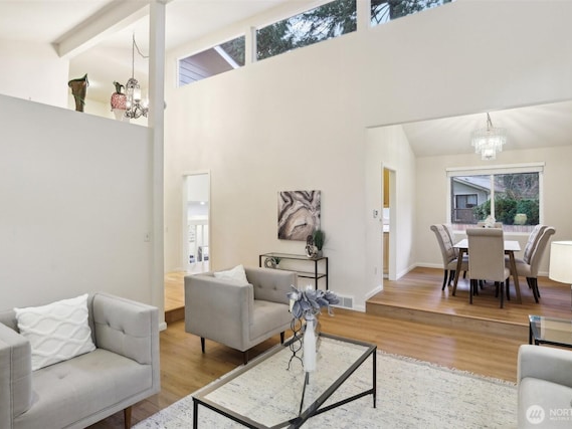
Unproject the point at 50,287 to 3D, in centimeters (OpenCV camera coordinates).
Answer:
(-206, 64, 302)

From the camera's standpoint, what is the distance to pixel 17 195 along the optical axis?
111 inches

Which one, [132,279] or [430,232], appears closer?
[132,279]

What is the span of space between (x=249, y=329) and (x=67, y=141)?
7.75 feet

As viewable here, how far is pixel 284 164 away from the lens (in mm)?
5288

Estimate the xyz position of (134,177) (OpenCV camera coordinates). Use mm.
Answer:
(-1639, -403, 3694)

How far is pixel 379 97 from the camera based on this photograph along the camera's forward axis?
440 cm

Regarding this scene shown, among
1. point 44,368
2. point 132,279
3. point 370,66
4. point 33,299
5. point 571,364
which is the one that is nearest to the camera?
point 571,364

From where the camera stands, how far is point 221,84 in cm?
601

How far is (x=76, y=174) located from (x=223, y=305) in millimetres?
1834

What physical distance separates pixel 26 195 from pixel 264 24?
4.47 m

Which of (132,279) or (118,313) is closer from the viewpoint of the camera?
(118,313)

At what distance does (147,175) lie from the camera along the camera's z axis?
3820 mm

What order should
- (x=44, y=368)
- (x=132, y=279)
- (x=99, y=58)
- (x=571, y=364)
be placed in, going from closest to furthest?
(x=571, y=364) → (x=44, y=368) → (x=132, y=279) → (x=99, y=58)

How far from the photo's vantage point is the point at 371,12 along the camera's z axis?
4585 millimetres

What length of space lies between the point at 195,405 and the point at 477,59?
4.32 meters

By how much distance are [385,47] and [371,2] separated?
0.81m

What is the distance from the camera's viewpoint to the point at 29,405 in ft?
5.77

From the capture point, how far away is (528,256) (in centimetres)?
472

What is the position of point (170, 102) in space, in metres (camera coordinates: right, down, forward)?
(-2.29, -2.22, 6.75)

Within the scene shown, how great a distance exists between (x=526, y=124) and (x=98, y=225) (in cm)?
648

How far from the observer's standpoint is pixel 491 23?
3.70 meters

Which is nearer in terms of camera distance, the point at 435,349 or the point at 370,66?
the point at 435,349
